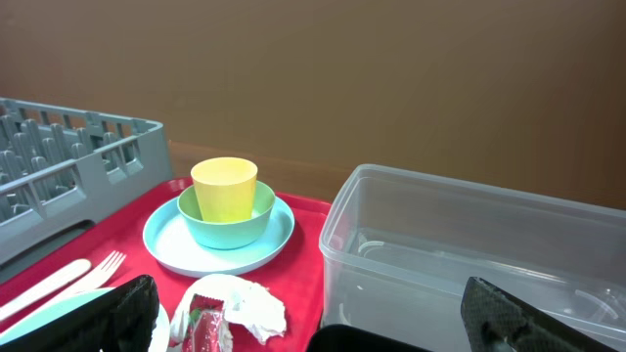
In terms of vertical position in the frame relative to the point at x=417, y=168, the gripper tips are further down.
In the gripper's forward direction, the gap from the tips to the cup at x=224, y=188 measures 24 centimeters.
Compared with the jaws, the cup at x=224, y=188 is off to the left.
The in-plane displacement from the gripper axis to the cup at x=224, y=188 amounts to 10 centimeters to the left and 9 centimeters down.
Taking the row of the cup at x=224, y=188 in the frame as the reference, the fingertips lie below it.
